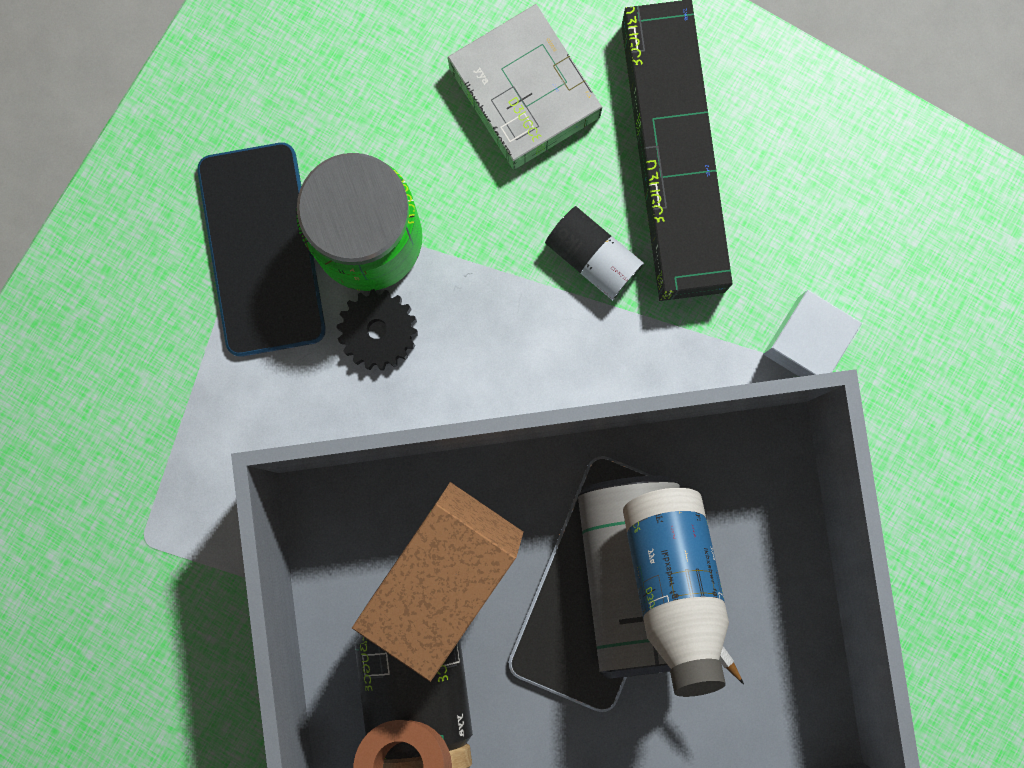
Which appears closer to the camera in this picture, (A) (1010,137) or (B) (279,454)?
(B) (279,454)

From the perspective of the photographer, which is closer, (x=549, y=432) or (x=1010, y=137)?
(x=549, y=432)

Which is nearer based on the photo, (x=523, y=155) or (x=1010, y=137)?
(x=523, y=155)

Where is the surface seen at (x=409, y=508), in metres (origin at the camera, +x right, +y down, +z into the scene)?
(-0.069, 0.084, 0.992)

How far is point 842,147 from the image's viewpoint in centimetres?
101.9

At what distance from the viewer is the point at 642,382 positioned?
1.003 m

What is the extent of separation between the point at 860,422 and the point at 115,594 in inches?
19.87

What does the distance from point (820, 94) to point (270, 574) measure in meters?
0.499

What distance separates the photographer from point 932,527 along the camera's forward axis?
3.256ft

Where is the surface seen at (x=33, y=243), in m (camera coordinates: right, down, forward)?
(-0.332, -0.097, 1.015)

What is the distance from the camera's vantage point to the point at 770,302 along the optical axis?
1008 mm

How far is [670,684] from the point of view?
0.980m

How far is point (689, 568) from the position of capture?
849mm

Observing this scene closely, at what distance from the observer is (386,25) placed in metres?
1.029

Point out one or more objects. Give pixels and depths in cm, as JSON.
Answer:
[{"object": "jar", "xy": [359, 221], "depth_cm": 91.2}, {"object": "bottle", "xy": [679, 586], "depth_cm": 84.4}]

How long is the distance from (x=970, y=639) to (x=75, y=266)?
2.171ft

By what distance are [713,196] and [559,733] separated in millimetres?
373

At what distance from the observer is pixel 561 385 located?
1003 mm
